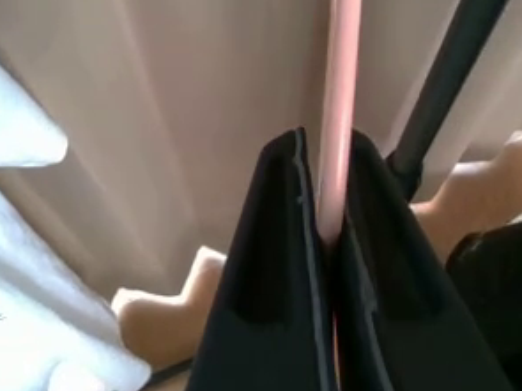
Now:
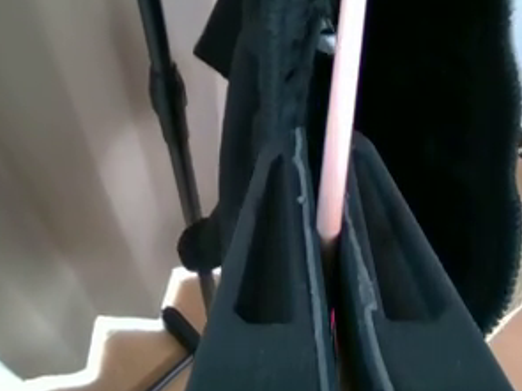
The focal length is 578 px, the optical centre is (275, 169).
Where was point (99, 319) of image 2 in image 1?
[202, 249]
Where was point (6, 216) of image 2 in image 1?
[147, 168]
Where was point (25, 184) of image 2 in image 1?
[174, 137]
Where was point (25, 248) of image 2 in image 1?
[156, 196]
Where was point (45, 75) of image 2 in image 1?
[234, 53]
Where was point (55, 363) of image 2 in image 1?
[152, 288]
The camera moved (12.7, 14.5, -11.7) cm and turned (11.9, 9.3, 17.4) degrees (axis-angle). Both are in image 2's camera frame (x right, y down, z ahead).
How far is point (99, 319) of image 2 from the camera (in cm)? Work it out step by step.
Match in image 1: (202, 249)
Lens distortion: small
Corrected for the turn = (202, 249) rotated by (-11.9, -9.3, -17.4) degrees = (147, 415)
Parallax in y = 415 - 319 = 96 px
Pixels from centre = 415 - 169 = 246 px
Depth = (focal length * move down - pixels from centre * move ahead) / parallax = (578 * 14.5 - 246 * (-11.7)) / 96 = (8381 - (-2878.2)) / 96 = 11259.2 / 96 = 117.3 cm
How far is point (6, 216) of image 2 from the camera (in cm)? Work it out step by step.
Match in image 1: (147, 168)
Lens distortion: small
Corrected for the turn = (147, 168) rotated by (-11.9, -9.3, -17.4) degrees = (65, 348)
Parallax in y = 348 - 216 = 132 px
Pixels from centre = 348 - 169 = 179 px
Depth = (focal length * move down - pixels from centre * move ahead) / parallax = (578 * 14.5 - 179 * (-11.7)) / 132 = (8381 - (-2094.3)) / 132 = 10475.3 / 132 = 79.4 cm
